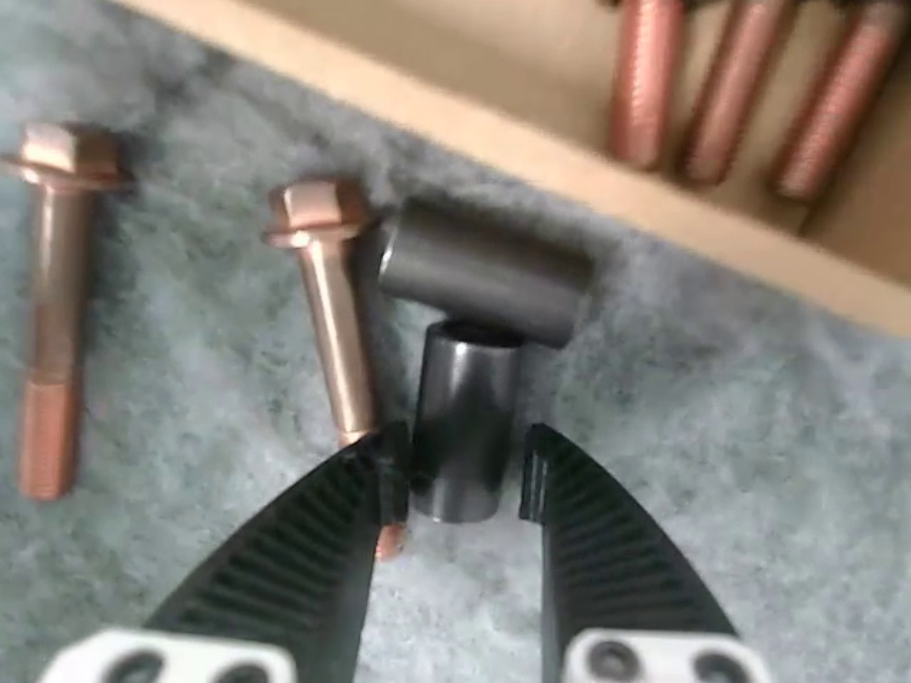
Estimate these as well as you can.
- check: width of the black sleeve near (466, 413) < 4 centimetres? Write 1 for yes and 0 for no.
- 1
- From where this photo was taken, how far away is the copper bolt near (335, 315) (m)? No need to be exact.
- 0.11 metres.
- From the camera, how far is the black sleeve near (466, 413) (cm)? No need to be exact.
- 11 centimetres.
